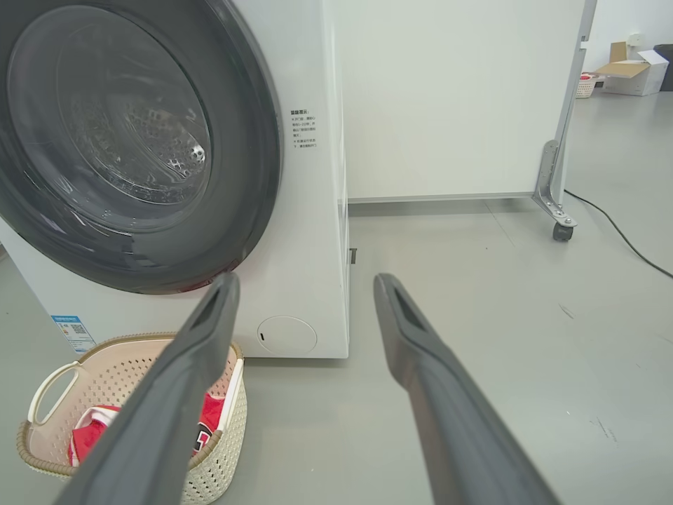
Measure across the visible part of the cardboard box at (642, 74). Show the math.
Real size: about 35.3 cm
Endpoints: (606, 64), (662, 80)
Size in the image = sqrt((662 - 606)^2 + (80 - 64)^2) = 58 px
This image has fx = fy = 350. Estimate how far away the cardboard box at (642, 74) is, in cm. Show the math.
Depth = focal length * real size / size in the image = 350 * 35.3 / 58 = 213.0 cm
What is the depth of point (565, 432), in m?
0.480
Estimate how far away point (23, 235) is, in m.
0.512
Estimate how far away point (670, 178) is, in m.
1.102
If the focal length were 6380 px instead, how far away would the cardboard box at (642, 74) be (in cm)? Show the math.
Depth = focal length * real size / size in the image = 6380 * 35.3 / 58 = 3883.0 cm
